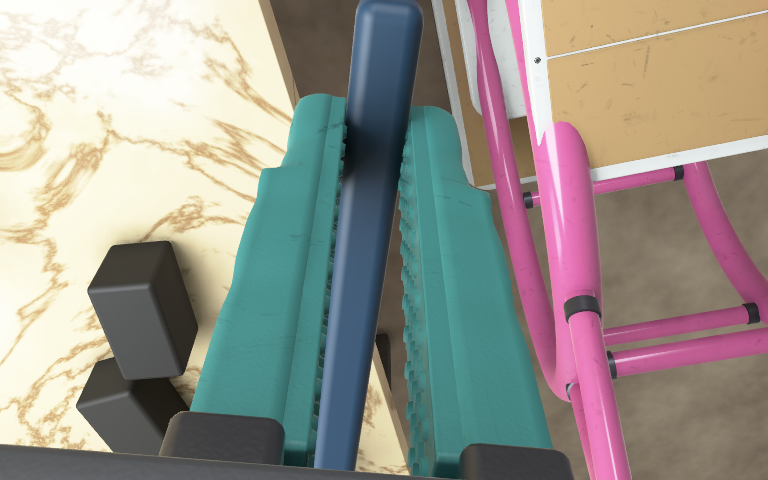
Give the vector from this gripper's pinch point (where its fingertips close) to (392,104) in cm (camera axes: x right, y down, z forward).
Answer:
(0.4, -0.3, -1.7)

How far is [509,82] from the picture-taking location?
134.7 cm

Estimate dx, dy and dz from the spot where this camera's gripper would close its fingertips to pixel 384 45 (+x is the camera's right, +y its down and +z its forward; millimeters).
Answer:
(2, -14, -24)

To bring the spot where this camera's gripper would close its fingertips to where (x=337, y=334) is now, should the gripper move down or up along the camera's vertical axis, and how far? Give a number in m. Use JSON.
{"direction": "down", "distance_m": 0.050}

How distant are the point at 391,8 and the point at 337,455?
0.13 m

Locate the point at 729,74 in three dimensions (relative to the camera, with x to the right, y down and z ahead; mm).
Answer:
(283, -135, 577)

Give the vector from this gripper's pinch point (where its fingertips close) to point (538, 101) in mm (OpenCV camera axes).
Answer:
(132, -91, 424)

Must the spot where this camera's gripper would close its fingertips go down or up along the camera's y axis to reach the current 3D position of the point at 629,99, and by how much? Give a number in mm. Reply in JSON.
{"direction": "up", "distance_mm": 92}

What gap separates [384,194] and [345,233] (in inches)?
0.56

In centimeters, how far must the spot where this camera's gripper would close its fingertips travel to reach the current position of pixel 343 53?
148.0

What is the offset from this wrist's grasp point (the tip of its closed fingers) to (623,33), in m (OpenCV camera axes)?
(0.192, -0.138, 0.391)

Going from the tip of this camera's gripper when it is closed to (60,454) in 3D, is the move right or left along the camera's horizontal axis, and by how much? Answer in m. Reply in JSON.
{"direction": "left", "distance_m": 0.026}

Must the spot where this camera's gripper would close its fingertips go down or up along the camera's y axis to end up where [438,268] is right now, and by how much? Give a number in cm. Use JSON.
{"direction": "down", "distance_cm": 3.0}

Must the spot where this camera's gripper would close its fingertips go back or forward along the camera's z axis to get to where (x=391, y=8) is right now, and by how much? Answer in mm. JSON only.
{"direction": "back", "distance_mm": 27}

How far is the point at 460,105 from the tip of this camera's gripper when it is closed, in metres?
1.33

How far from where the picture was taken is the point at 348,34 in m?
1.56

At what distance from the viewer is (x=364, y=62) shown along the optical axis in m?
0.14

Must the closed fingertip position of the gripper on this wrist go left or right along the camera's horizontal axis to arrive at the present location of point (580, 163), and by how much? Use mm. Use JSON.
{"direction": "right", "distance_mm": 172}

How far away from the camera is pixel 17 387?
1.17 m
